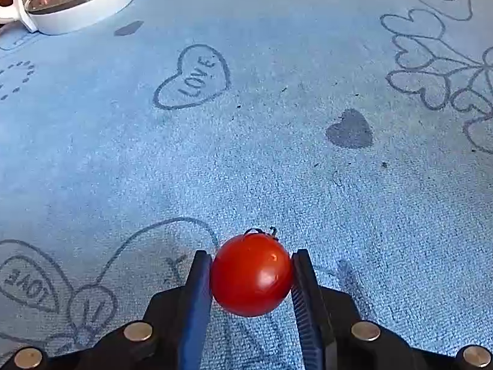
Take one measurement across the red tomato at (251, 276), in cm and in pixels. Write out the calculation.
Real span ≈ 2.6 cm
Opposite edges: (239, 235), (262, 313)
Apparent span = √((262 - 239)² + (313 - 235)²) = 81 px
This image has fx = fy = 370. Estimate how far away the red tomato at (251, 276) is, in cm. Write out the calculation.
Distance = focal length · real span / apparent span = 370 · 2.6 / 81 = 11.9 cm
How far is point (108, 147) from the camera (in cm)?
23.2
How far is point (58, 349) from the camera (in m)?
0.140
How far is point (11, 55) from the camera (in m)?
0.336
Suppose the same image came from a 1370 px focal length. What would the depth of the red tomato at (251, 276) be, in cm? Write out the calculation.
Distance = focal length · real span / apparent span = 1370 · 2.6 / 81 = 44.0 cm
